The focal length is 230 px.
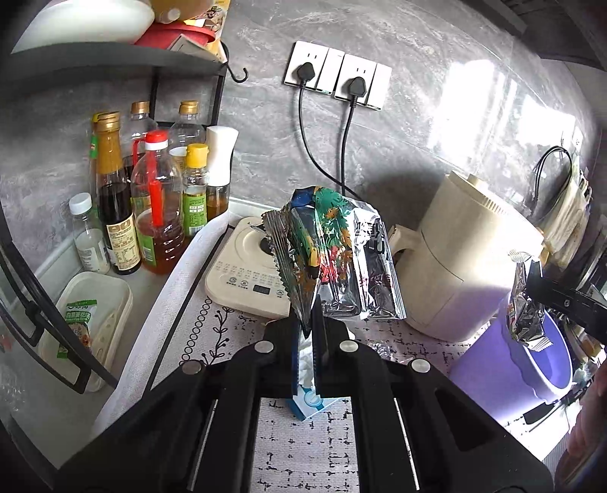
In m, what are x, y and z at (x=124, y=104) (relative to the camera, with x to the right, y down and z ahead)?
(-0.326, -0.253, 0.274)

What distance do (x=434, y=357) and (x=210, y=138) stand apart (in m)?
0.526

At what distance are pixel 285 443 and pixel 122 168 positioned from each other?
15.53 inches

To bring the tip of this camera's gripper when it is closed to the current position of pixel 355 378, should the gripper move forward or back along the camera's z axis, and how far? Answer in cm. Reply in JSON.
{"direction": "back", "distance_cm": 6.6}

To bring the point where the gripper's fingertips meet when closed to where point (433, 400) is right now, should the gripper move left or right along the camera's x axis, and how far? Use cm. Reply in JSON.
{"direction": "right", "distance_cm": 3.7}

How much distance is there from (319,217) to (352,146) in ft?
1.116

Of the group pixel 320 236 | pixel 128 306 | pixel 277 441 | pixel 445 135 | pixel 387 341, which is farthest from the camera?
pixel 445 135

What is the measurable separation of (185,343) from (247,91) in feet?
1.380

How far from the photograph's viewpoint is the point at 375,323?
1.181 feet

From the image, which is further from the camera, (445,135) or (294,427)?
(445,135)

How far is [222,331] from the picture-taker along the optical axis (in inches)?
11.28

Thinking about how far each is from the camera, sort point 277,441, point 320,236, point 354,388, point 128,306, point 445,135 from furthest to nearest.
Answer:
point 445,135 → point 128,306 → point 277,441 → point 320,236 → point 354,388

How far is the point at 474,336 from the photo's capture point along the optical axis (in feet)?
1.202

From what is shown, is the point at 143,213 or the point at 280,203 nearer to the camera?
the point at 143,213

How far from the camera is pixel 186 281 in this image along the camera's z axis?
1.067ft

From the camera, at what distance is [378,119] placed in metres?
0.368

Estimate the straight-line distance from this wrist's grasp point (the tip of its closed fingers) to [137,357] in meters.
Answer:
0.219

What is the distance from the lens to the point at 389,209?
1.535 feet

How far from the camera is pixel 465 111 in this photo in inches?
12.87

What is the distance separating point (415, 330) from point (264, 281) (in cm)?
27.8

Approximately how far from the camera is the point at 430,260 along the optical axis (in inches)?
12.61

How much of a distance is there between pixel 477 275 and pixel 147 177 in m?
0.472

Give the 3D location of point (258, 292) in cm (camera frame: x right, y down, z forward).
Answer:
(-6.3, 7.0, 32.5)

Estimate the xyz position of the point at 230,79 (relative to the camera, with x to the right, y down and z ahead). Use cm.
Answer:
(-13.3, -30.3, 33.8)

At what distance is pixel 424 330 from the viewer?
0.343 meters

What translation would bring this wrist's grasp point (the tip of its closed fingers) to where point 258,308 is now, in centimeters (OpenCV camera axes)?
(-5.9, 5.2, 17.2)

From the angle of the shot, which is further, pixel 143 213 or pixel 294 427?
pixel 143 213
